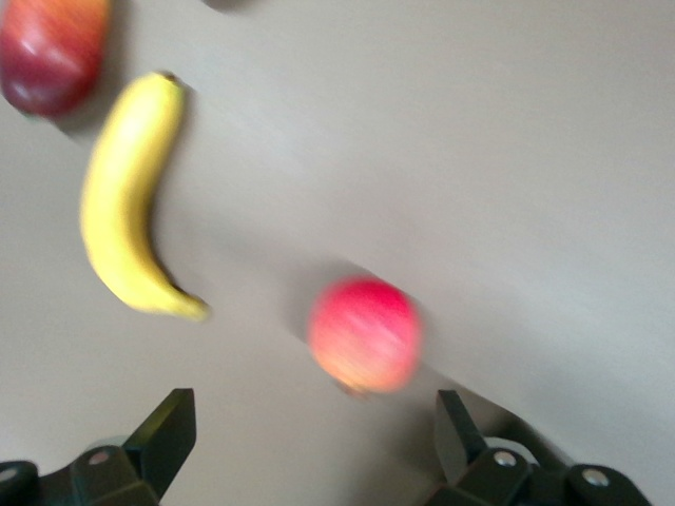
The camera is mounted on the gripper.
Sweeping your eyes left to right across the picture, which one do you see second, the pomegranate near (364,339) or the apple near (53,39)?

The pomegranate

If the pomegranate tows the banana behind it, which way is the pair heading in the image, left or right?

Right

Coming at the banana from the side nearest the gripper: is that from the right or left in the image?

Right

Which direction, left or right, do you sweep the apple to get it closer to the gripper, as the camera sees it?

Right

